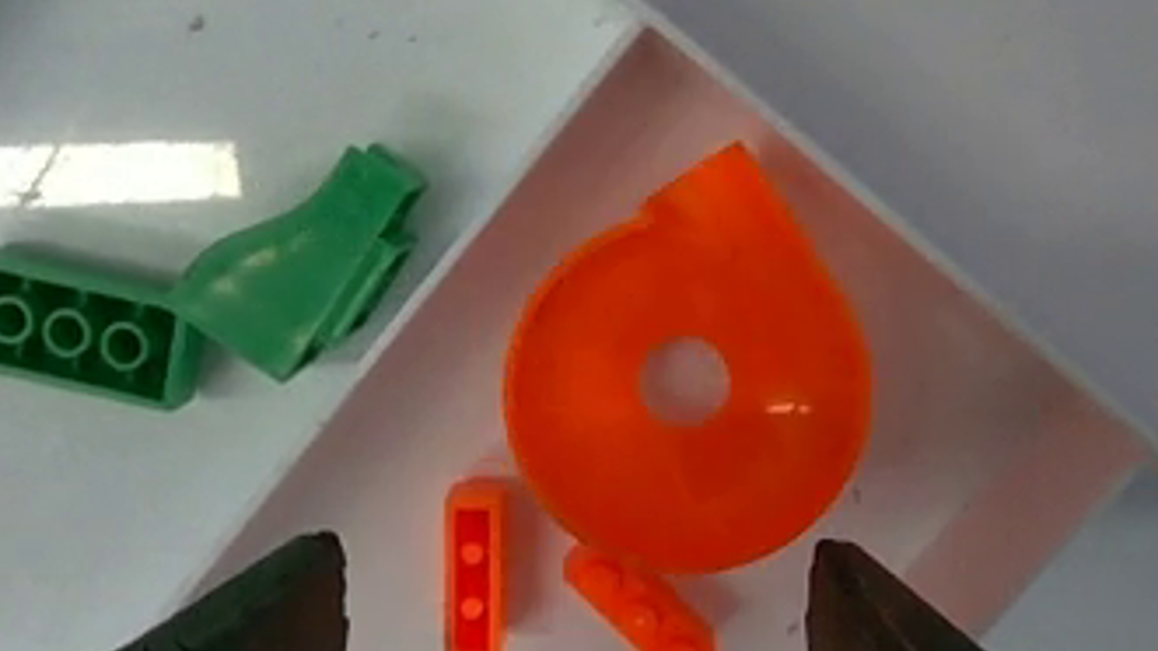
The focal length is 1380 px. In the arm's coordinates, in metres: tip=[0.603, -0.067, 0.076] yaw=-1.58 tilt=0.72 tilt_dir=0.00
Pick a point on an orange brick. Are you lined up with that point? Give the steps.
Orange brick: at (648, 614)
Where the gripper would land, going straight down: (583, 495)
Error right in the image ≈ 0.009 m
Error up in the image ≈ -0.019 m
Image right, in the arm's axes = (cos(yaw), sin(yaw)) = (cos(-1.58), sin(-1.58)) = (-0.009, -1.000)
Image up, in the arm's axes = (-sin(yaw), cos(yaw)) = (1.000, -0.009)
Move = error right × image right + error up × image up = 0.009 × (-0.009, -1.000) + (-0.019) × (1.000, -0.009) = (-0.019, -0.009) m
New position = tip + move = (0.603, -0.067) + (-0.019, -0.009) = (0.584, -0.076) m
Distance to move = √((-0.019)² + (-0.009)²) = 0.021 m
Lined up (within 0.02 m)? 0.021 ≥ 0.02, so no
